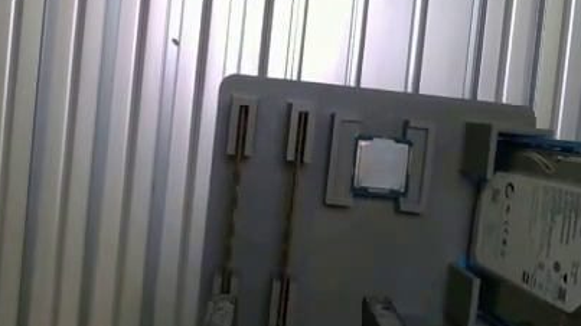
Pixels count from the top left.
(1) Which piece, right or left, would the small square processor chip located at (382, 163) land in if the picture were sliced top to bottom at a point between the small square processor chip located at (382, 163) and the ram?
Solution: Right
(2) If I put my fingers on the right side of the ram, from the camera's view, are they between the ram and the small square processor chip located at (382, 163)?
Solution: Yes
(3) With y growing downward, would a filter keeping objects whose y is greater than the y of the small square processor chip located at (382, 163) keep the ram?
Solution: Yes
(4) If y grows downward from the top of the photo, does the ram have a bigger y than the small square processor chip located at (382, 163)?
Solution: Yes
